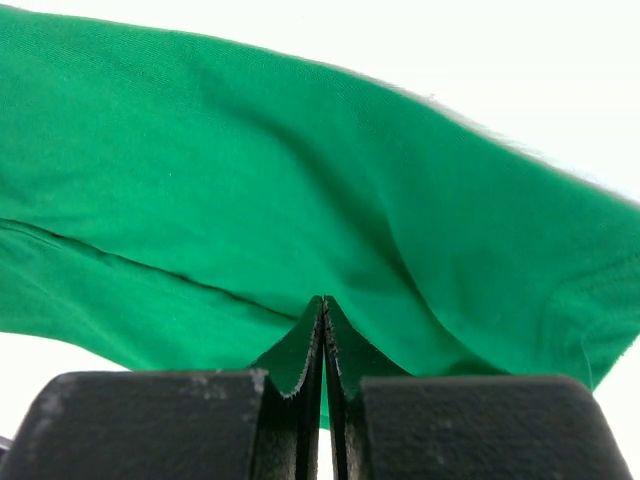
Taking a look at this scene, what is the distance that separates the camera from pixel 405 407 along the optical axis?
3.2cm

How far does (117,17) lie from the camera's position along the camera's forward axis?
138mm

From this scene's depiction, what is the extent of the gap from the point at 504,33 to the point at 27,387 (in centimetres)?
45.6

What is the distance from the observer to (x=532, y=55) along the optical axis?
10.8 centimetres

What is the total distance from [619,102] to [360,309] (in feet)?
0.386

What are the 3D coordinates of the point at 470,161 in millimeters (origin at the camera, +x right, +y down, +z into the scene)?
(47, -28, 129)

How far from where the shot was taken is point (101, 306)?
23.2 centimetres

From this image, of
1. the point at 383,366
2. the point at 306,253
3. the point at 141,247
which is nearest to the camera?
the point at 383,366

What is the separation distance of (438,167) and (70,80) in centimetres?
14.8

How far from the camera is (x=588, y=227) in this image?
127 millimetres

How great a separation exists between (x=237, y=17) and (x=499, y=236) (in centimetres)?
11.6

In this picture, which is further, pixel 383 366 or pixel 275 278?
pixel 275 278

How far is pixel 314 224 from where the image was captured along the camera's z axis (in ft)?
0.526

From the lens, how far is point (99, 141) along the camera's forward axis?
16.9cm

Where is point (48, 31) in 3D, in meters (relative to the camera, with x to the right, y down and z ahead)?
(-0.105, -0.081, 0.147)

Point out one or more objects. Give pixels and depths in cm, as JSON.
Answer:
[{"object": "shirt", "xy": [251, 180], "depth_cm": 15.8}]

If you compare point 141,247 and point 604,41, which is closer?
point 604,41

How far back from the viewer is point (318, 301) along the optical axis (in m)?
0.140
